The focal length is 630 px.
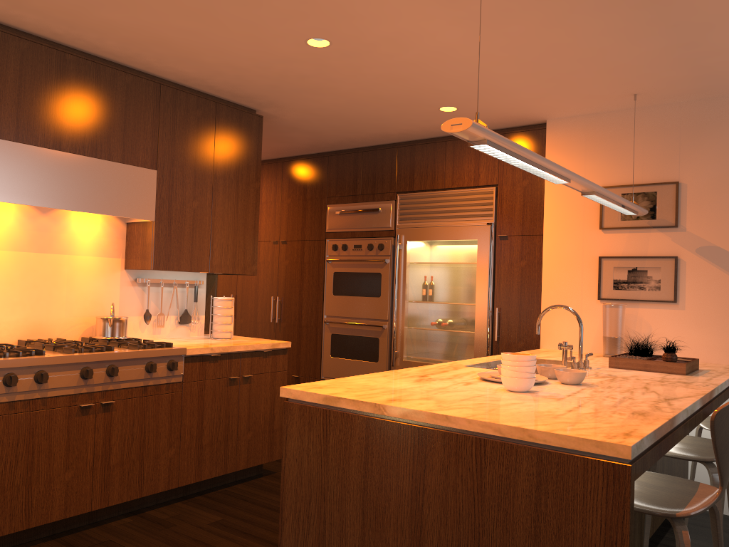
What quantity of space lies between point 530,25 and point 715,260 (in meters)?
2.02

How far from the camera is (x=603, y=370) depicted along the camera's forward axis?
3339 mm

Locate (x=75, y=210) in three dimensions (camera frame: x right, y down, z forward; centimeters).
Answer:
(-161, -35, 352)

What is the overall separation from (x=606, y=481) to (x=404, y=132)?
389cm

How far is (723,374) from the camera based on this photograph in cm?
334

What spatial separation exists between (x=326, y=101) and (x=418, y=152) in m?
1.22

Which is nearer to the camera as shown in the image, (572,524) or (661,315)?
(572,524)

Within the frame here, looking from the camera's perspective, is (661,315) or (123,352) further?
(661,315)

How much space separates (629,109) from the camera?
430 centimetres

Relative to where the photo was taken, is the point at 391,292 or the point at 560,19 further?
the point at 391,292

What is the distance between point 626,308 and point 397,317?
6.11 feet

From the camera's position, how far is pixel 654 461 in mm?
1869

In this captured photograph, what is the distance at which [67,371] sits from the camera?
3.14 metres

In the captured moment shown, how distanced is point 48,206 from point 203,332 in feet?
5.11

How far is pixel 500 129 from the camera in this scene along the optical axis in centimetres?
495

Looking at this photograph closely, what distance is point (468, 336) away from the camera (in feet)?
16.4

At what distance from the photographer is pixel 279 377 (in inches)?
171

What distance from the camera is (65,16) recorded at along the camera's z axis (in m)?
3.11

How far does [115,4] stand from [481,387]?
7.93 ft

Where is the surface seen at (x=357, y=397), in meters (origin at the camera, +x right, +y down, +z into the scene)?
(-0.03, 0.44, 2.24)

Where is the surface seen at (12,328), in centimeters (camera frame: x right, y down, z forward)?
(-198, 31, 355)

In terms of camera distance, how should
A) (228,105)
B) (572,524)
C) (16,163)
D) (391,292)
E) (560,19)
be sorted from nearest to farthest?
1. (572,524)
2. (560,19)
3. (16,163)
4. (228,105)
5. (391,292)

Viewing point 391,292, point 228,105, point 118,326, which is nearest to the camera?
point 118,326
